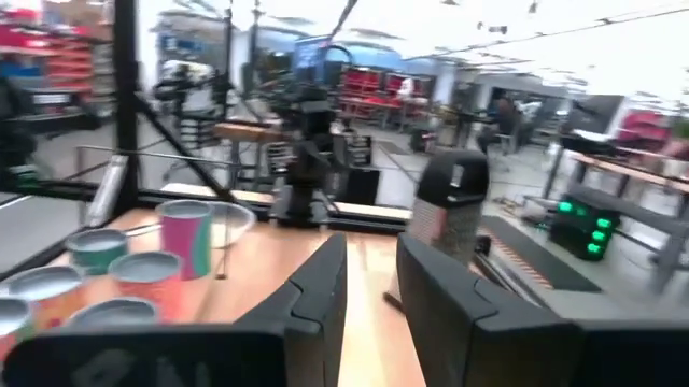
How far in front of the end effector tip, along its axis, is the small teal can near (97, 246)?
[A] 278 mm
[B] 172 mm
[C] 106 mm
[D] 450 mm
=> A
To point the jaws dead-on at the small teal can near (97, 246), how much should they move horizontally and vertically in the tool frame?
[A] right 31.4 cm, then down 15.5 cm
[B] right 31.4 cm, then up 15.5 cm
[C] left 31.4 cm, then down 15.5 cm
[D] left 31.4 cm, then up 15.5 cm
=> C
